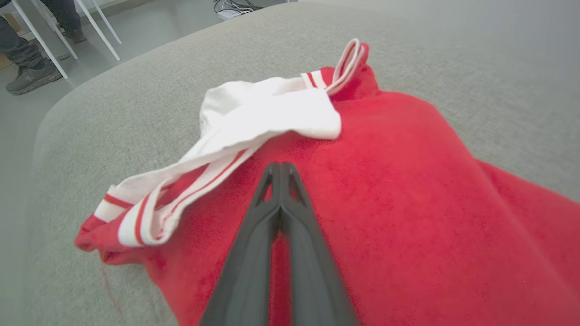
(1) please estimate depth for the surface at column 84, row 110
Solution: The surface at column 84, row 110 sits about 0.243m away.
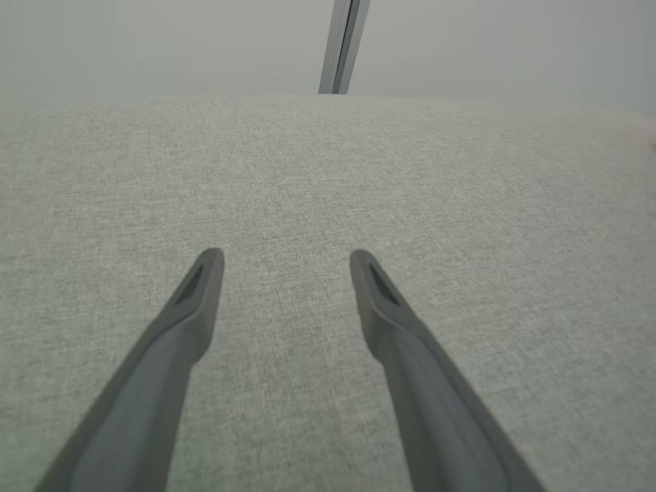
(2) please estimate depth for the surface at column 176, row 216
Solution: The surface at column 176, row 216 sits about 0.158m away.
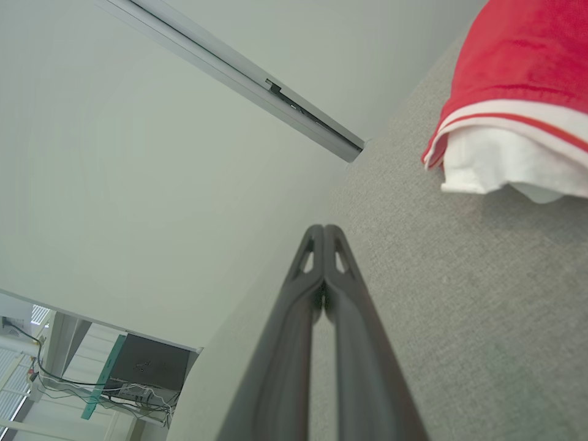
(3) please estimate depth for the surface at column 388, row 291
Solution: The surface at column 388, row 291 sits about 0.216m away.
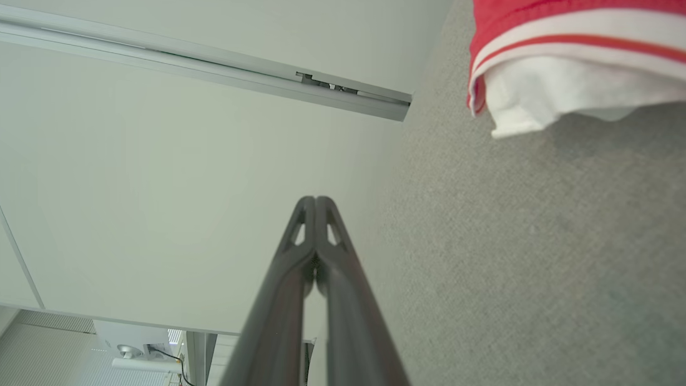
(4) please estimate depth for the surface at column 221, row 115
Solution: The surface at column 221, row 115 sits about 0.671m away.
